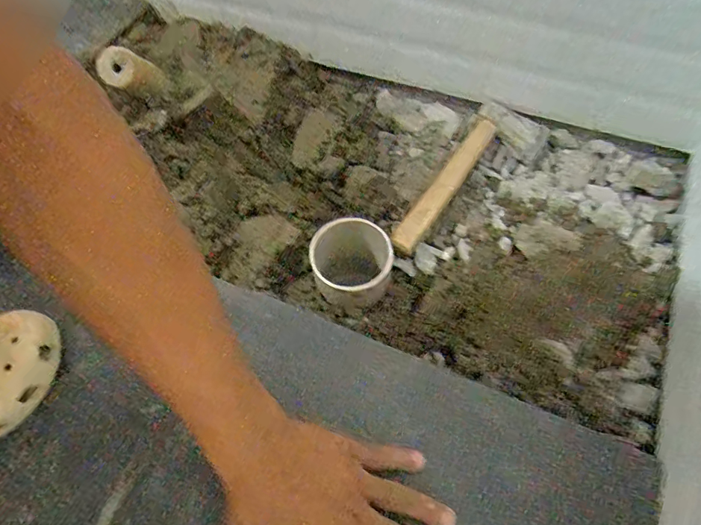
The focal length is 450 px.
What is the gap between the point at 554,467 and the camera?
1.269 feet

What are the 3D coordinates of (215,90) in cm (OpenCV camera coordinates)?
(-18.4, -23.5, 62.1)

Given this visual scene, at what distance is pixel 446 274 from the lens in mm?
553

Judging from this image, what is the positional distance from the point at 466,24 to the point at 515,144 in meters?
0.167

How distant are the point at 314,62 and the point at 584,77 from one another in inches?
14.82

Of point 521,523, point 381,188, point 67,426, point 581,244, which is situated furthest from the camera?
point 381,188

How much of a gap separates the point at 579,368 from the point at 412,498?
0.767 ft

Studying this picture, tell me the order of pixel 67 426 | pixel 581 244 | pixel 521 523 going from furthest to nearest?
pixel 581 244 → pixel 67 426 → pixel 521 523

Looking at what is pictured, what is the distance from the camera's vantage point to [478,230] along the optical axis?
58.0cm

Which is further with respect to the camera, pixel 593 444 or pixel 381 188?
pixel 381 188

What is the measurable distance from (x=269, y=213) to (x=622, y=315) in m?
0.415

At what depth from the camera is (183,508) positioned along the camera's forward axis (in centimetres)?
37.8

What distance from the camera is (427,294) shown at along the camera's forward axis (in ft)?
1.733

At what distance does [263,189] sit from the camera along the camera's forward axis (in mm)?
555

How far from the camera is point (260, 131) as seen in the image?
0.602 metres

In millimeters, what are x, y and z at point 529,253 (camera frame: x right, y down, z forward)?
(215, -11, 546)

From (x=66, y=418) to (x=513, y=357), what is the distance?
0.441 m

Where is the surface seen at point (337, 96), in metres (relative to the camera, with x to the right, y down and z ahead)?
(-0.018, -0.236, 0.646)

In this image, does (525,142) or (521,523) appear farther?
(525,142)

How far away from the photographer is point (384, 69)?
0.650 metres

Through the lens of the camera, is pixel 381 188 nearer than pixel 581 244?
No

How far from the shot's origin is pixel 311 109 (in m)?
0.619

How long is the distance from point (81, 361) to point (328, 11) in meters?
0.498
